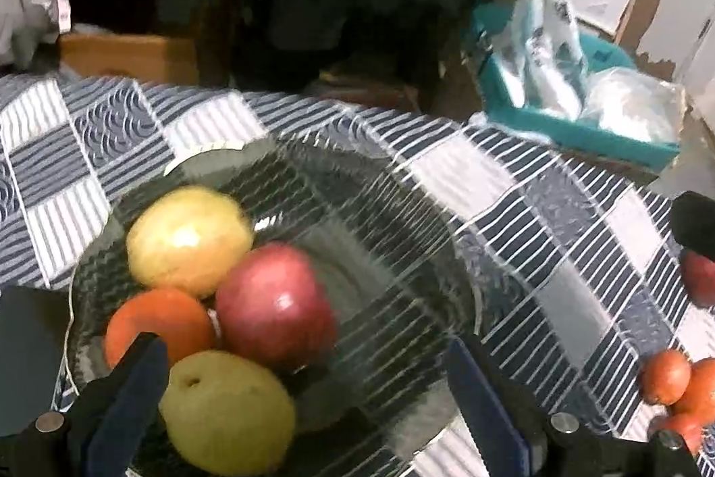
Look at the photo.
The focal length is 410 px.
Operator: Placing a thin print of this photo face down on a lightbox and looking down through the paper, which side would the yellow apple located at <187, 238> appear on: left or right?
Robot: Right.
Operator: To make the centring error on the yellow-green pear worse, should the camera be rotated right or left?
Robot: Right.
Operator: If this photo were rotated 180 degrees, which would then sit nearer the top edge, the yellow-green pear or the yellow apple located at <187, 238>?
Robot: The yellow-green pear.
